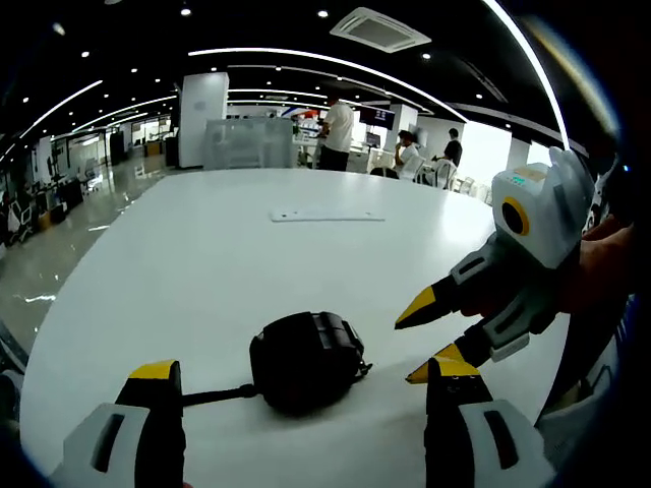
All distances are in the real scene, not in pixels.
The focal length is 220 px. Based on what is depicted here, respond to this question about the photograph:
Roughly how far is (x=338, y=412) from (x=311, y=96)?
7194 millimetres

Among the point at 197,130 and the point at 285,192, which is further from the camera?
the point at 197,130

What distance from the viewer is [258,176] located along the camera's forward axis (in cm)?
77.5

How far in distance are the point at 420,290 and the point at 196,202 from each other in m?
0.56

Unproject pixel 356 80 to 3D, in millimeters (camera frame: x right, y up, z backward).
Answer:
(1026, 4290, -3918)

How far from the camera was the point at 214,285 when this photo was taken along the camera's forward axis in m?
0.27

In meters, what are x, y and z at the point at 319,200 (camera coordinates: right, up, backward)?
(0.015, 0.160, -0.606)

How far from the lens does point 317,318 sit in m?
0.15

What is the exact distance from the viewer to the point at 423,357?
8.35 inches

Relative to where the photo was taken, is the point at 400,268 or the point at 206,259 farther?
the point at 400,268

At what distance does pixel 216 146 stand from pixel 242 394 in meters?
1.12

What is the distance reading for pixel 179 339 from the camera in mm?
192

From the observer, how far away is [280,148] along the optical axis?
102.7cm

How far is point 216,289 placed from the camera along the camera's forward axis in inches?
10.47

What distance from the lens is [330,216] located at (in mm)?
515

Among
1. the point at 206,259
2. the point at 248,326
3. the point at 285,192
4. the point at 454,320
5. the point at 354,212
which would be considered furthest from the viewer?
the point at 285,192

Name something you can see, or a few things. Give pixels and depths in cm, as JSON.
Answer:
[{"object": "table", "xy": [326, 264], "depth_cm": 34.6}, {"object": "tape measure", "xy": [306, 359], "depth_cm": 13.0}]

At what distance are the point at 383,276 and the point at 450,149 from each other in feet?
13.18
